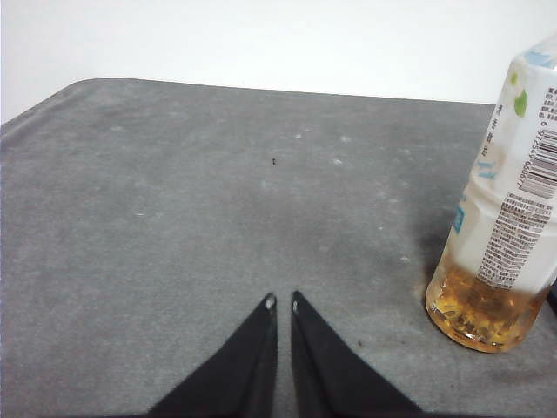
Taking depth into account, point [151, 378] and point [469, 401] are 7 in apart.
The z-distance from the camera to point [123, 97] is 25 in.
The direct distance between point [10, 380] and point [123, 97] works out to 20 in.
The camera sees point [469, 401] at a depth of 9 in.
